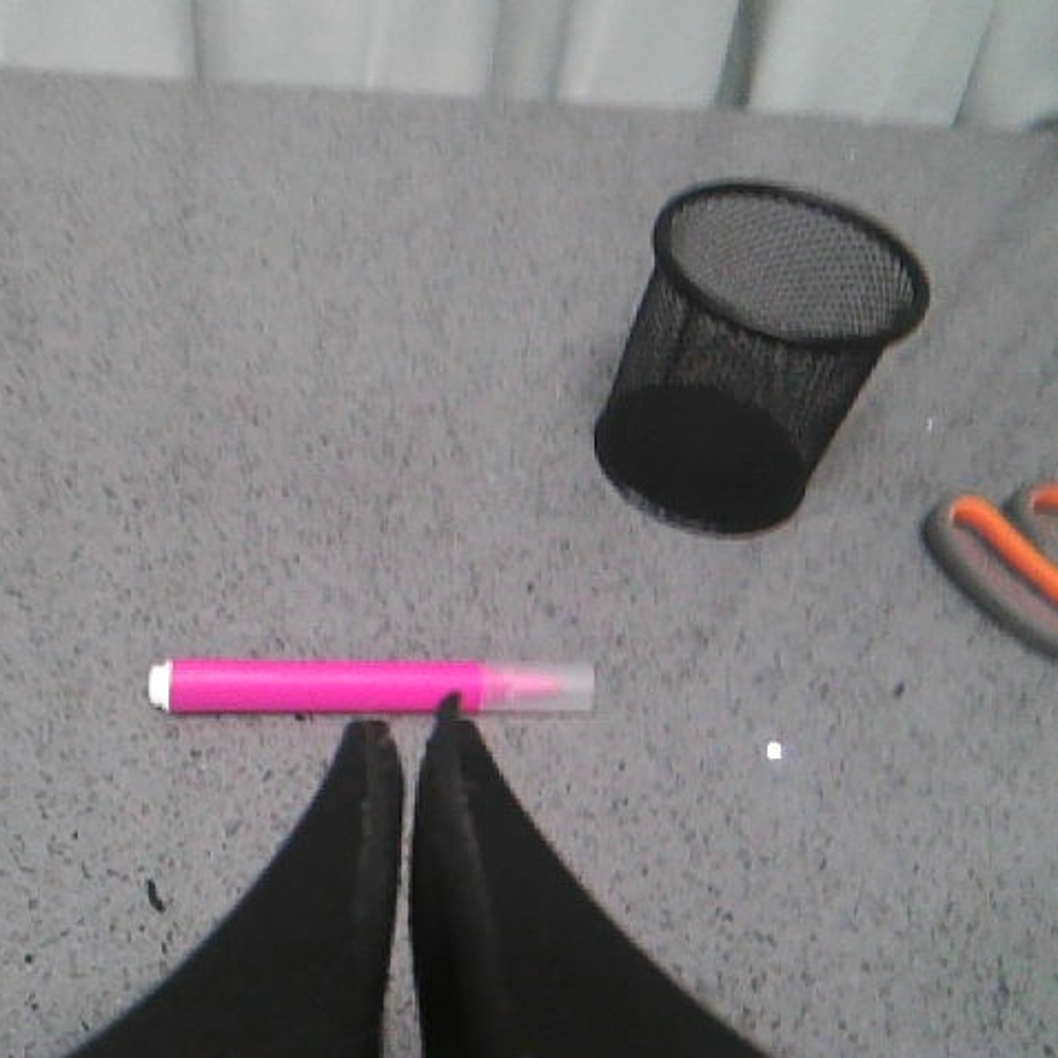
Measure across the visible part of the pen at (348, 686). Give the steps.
Physical span ~ 13.4 cm
Edges: (149, 686), (593, 686)
Span in the image = 593 - 149 = 444 px
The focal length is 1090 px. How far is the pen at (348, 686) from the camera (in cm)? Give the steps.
Distance from the camera = focal length * physical span / span in the image = 1090 * 13.4 / 444 = 32.9 cm
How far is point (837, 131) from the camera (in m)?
0.635
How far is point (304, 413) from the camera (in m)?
0.419
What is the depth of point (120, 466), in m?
0.389
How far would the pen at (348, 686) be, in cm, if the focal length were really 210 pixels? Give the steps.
Distance from the camera = focal length * physical span / span in the image = 210 * 13.4 / 444 = 6.3 cm
